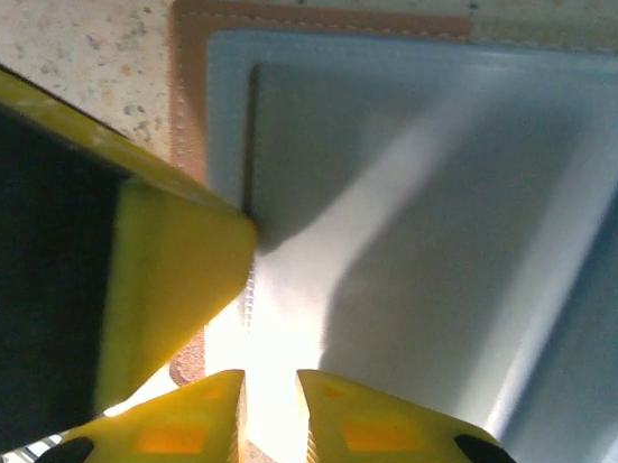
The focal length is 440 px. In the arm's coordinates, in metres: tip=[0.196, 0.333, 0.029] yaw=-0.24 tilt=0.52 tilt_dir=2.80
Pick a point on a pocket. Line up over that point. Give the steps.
Pocket: pixel (408, 235)
Where the gripper would land: (293, 362)
Error right in the image ≈ 0.023 m
Error up in the image ≈ 0.037 m
Image right, in the arm's axes = (cos(yaw), sin(yaw)) = (cos(-0.24), sin(-0.24)) = (0.971, -0.238)
Image up, in the arm's axes = (-sin(yaw), cos(yaw)) = (0.238, 0.971)
Move = error right × image right + error up × image up = 0.023 × (0.971, -0.238) + 0.037 × (0.238, 0.971) = (0.031, 0.030) m
Target = tip + move = (0.196, 0.333) + (0.031, 0.030) = (0.227, 0.363) m
Distance to move = √(0.031² + 0.030²) = 0.043 m
Lined up before the move (within 0.02 m)? 0.043 ≥ 0.02, so no
